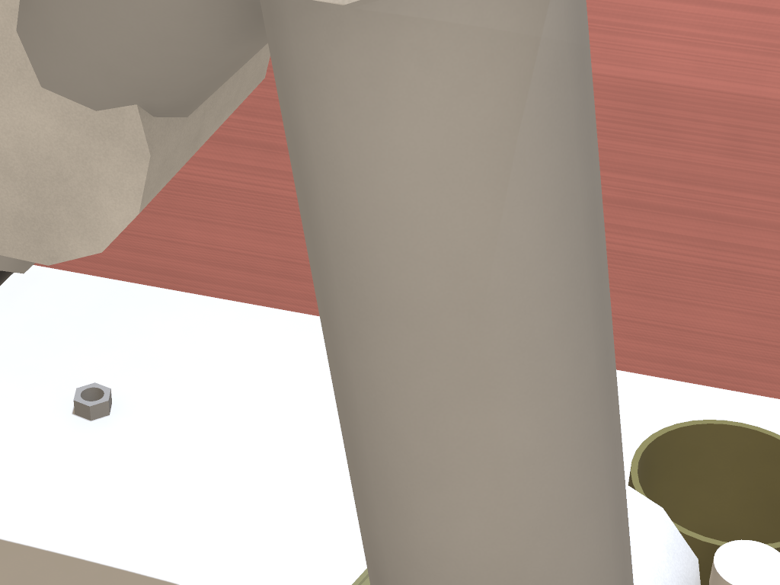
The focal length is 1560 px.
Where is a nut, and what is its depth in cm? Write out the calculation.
Pixel: (92, 401)
Endpoints: (74, 403), (111, 399)
Apparent span = sqrt((111 - 74)^2 + (403 - 399)^2) = 37 px
Actual span: about 2.0 cm
Distance from the camera = focal length * actual span / apparent span = 1560 * 2.0 / 37 = 84.3 cm
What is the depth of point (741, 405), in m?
0.895
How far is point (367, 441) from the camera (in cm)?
42.0
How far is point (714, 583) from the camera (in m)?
0.617
